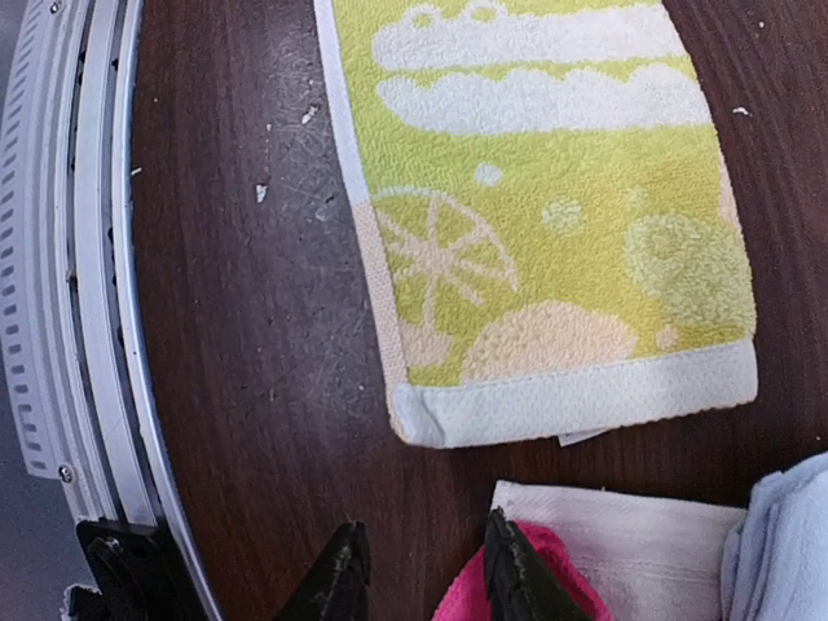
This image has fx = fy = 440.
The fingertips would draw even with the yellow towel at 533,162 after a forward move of 7.8 cm.
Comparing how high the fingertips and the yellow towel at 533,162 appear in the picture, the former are lower.
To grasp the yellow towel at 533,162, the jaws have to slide right.
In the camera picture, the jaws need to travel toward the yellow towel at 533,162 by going up.
